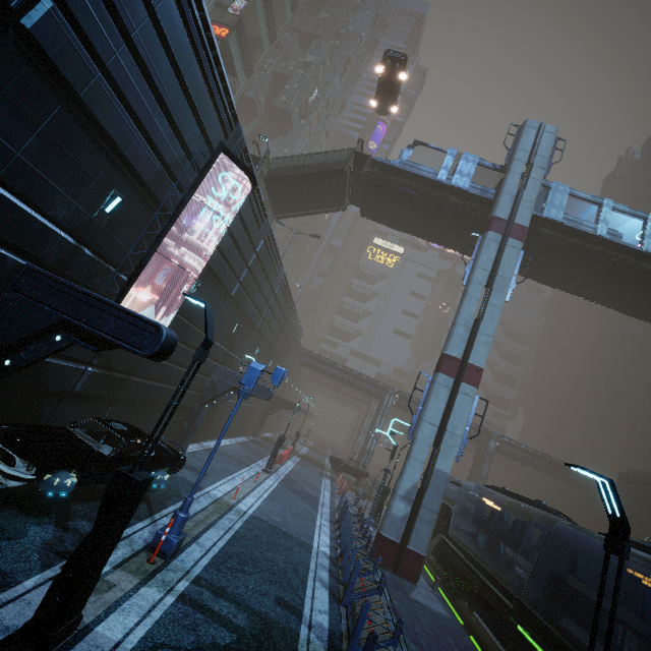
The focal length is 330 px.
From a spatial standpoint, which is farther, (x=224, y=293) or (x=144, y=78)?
(x=224, y=293)

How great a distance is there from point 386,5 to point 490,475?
317ft

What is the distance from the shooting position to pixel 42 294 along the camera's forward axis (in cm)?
673

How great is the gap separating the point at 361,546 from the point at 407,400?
1198 inches

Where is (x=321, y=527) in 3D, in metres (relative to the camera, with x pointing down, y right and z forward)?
(9.83, -0.17, 15.84)

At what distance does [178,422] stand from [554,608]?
17.0 metres

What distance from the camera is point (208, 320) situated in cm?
619

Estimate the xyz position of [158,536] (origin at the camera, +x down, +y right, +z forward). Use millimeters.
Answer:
(5228, -4145, 8062)

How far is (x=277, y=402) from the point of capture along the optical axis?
35.3m

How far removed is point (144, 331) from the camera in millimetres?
6461

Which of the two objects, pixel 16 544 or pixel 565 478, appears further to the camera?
pixel 565 478

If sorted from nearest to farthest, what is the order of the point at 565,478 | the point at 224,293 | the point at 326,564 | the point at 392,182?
the point at 326,564
the point at 224,293
the point at 392,182
the point at 565,478

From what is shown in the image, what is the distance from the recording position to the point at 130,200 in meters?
9.05

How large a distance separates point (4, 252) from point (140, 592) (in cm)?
741

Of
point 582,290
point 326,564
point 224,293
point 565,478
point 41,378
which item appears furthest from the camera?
point 565,478

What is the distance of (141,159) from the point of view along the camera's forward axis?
860 cm

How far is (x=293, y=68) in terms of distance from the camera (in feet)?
163

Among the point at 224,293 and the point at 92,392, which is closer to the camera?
the point at 92,392

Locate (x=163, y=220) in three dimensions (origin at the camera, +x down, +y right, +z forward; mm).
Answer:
(-3396, -5234, 10500)

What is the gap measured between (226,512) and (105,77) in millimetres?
13735

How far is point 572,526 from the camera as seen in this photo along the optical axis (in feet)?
131

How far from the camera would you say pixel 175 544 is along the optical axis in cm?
801

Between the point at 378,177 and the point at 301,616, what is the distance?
22.5 meters
